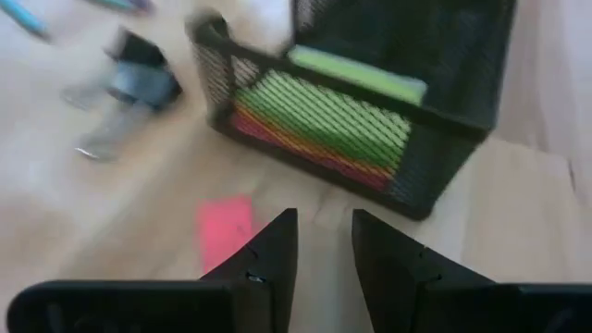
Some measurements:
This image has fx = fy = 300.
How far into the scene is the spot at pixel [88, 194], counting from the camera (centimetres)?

The camera is 13.2 centimetres from the spot at pixel [88, 194].

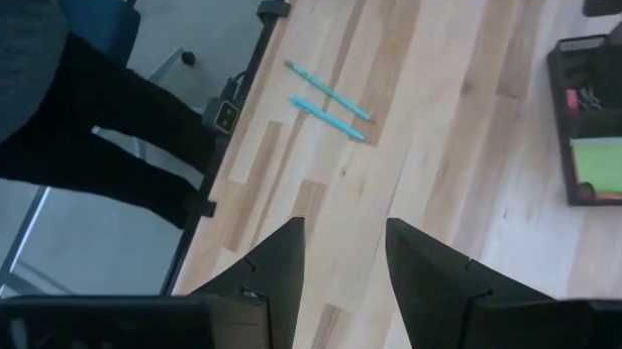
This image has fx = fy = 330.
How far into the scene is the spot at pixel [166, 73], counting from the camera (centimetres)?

The camera is 173.2 centimetres from the spot at pixel [166, 73].

